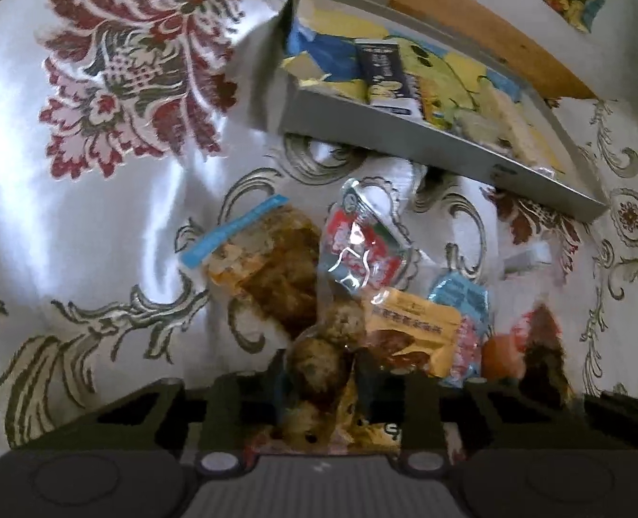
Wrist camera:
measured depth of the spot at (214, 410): 7.7 cm
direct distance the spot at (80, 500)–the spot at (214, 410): 4.2 cm
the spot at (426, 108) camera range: 26.5 cm
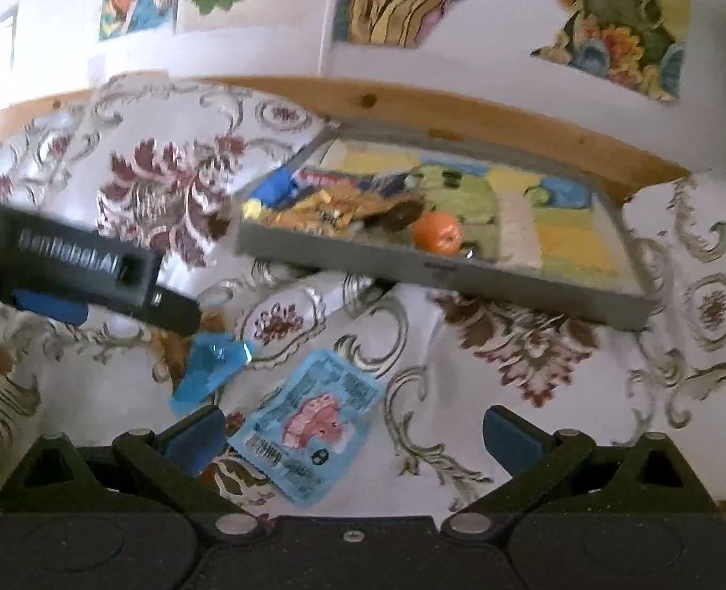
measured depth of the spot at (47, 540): 3.8 cm
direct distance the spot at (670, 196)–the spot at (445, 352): 33.1 cm
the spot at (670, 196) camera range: 33.9 cm
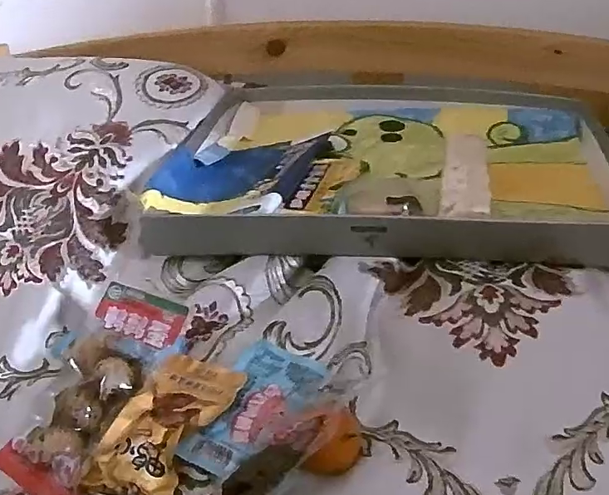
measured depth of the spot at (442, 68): 60.3 cm
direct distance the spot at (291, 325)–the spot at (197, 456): 10.1 cm
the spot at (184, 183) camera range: 50.3 cm
